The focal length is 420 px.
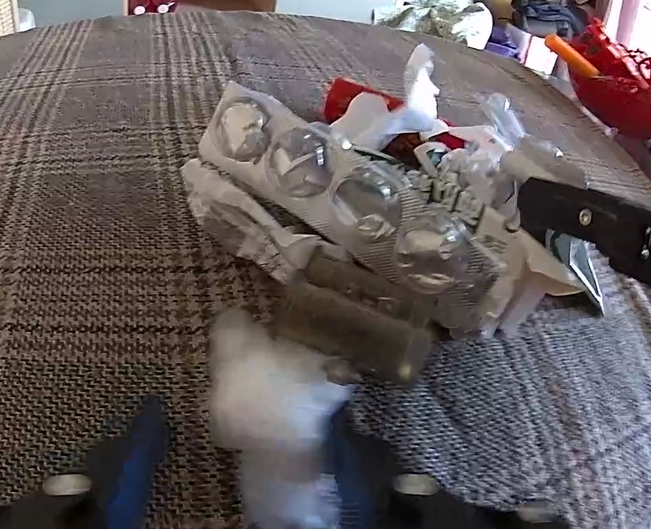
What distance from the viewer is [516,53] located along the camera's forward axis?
1427 millimetres

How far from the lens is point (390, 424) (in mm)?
133

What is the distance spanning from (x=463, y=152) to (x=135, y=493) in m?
0.186

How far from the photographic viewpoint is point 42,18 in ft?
3.194

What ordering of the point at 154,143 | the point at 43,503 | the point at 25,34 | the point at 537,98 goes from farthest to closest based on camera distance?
the point at 537,98 → the point at 25,34 → the point at 154,143 → the point at 43,503

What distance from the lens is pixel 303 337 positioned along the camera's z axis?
0.107 m

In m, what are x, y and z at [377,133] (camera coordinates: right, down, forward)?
(0.027, -0.063, 0.199)

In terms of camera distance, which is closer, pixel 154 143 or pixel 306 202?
pixel 306 202

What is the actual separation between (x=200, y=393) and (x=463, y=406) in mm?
94

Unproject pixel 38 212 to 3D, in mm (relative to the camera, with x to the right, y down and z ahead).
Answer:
(-126, -26, 156)

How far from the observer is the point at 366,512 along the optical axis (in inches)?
2.88

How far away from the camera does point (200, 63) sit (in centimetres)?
28.8

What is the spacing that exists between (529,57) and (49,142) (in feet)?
6.003

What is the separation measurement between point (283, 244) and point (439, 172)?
3.68 inches

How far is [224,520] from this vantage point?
0.328ft

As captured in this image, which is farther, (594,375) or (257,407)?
(594,375)

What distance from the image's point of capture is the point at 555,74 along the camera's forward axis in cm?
153.1

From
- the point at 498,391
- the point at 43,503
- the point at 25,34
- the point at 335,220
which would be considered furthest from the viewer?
the point at 25,34

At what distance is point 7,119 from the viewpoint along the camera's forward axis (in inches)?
7.92

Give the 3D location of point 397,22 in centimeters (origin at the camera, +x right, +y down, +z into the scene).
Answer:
(31.3, -91.3, 140.9)

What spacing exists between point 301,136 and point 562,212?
96 mm

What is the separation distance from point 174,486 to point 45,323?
0.074 meters

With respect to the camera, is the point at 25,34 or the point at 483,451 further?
the point at 25,34
